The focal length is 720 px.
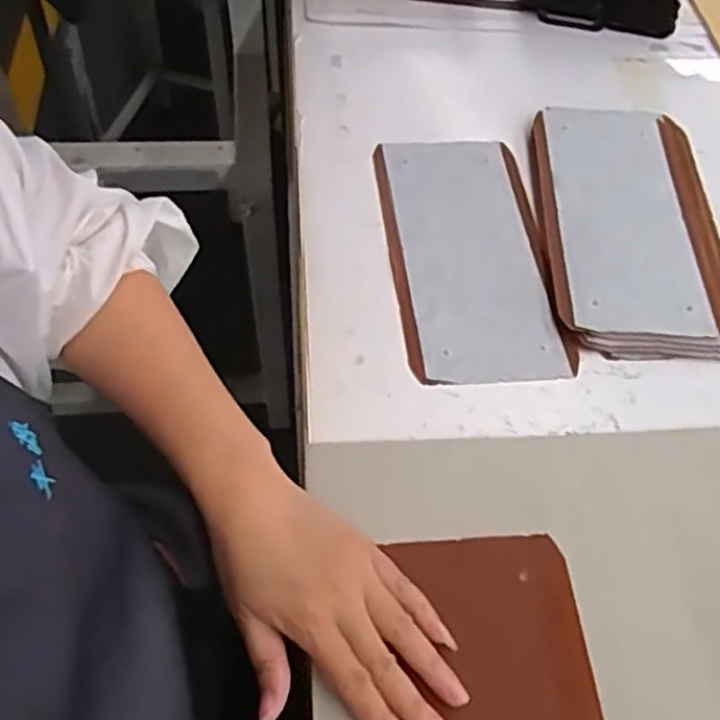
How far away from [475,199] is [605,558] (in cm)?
31.7

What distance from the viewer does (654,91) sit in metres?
0.704

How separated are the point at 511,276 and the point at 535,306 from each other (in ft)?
0.109

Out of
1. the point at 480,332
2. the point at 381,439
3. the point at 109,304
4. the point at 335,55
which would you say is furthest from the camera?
the point at 335,55

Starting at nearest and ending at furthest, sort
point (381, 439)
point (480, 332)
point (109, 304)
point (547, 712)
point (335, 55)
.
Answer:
point (547, 712) < point (109, 304) < point (381, 439) < point (480, 332) < point (335, 55)

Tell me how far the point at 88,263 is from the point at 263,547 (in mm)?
193

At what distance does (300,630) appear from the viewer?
1.265 ft

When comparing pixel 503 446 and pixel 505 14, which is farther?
pixel 505 14

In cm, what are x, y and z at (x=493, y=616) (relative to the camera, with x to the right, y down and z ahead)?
(7.9, 15.1, 42.0)

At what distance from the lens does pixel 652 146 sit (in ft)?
2.109

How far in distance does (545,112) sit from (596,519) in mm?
390

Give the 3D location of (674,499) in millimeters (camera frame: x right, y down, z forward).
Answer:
(207, 91, 462)

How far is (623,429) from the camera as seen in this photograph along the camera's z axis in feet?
1.634

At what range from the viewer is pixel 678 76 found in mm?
727

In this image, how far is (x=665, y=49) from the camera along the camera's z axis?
2.443 feet

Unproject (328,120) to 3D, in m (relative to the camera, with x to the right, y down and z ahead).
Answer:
(-0.028, -0.216, 0.650)

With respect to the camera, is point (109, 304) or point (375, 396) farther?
point (375, 396)

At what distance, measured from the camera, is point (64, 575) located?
321 mm

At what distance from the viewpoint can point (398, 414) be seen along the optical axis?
49.3cm

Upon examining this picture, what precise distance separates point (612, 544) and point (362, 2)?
1.966ft

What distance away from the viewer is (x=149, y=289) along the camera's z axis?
459mm

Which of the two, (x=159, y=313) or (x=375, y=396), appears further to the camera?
(x=375, y=396)

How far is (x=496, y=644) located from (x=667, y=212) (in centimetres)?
39.0
